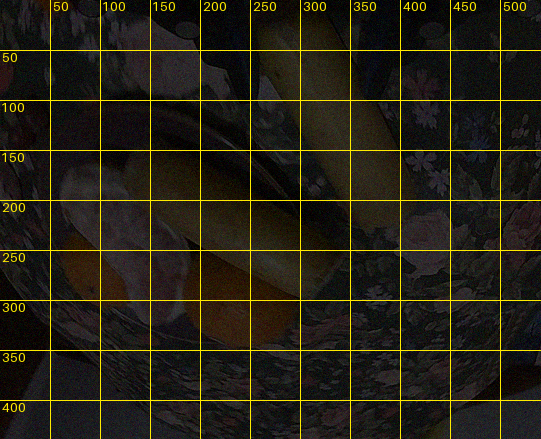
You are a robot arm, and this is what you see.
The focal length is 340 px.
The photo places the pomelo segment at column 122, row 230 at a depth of 17 cm.
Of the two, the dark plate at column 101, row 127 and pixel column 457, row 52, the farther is the dark plate at column 101, row 127.
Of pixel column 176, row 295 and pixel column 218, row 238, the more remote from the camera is pixel column 176, row 295.
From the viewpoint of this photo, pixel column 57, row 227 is 22 cm away.
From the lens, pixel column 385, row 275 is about 20 cm away.
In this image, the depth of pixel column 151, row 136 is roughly 16 cm.
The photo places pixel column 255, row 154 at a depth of 17 cm.
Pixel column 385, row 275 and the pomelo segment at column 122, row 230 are 16 cm apart.
